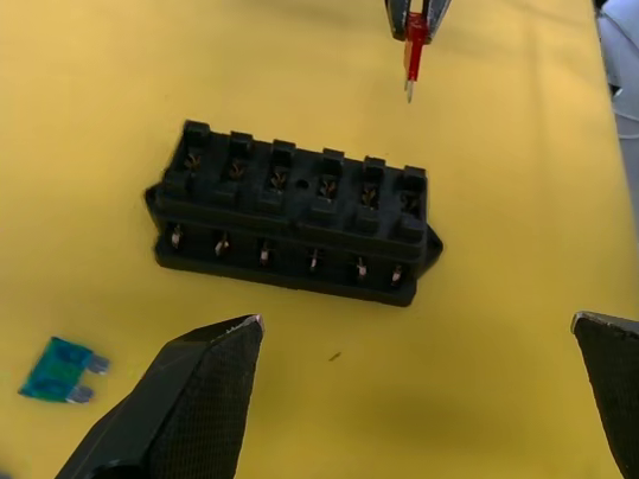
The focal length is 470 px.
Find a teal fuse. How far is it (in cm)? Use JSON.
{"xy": [53, 379], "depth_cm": 13.5}
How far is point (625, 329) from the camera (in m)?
0.084
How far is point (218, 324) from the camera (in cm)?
9.4
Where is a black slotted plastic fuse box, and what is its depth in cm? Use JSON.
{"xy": [282, 214], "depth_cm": 15.3}
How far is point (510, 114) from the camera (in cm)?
24.2
